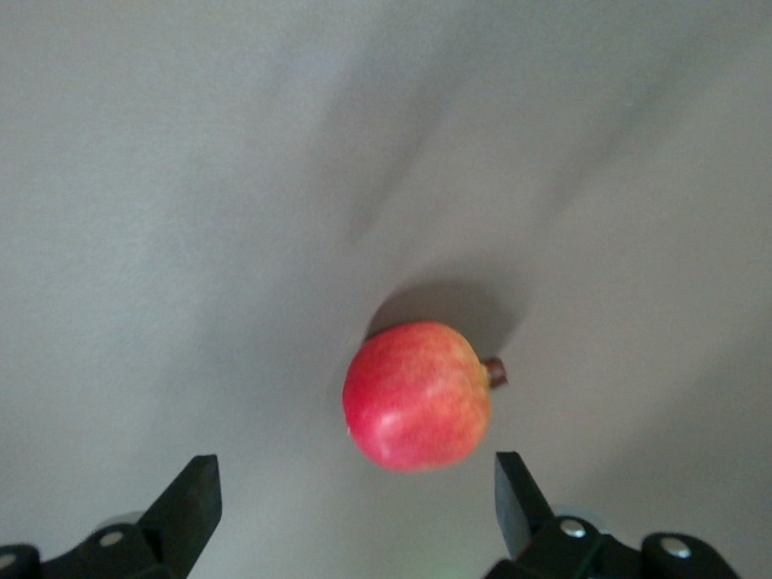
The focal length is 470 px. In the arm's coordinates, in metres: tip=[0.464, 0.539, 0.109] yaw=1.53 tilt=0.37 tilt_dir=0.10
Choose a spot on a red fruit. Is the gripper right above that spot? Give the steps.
Red fruit: at (416, 389)
Where the gripper would land: (356, 308)
Gap right in the picture ≈ 0.027 m
Gap up in the picture ≈ -0.010 m
Picture right, in the arm's axes = (cos(yaw), sin(yaw)) = (cos(1.53), sin(1.53)) = (0.041, 0.999)
Picture up, in the arm's axes = (-sin(yaw), cos(yaw)) = (-0.999, 0.041)
Move = gap right × picture right + gap up × picture up = 0.027 × (0.041, 0.999) + (-0.010) × (-0.999, 0.041) = (0.011, 0.027) m
Goal = tip + move = (0.464, 0.539) + (0.011, 0.027) = (0.475, 0.566) m
Length of the move = √(0.011² + 0.027²) = 0.029 m
Lined up (within 0.02 m)? 0.029 ≥ 0.02, so no
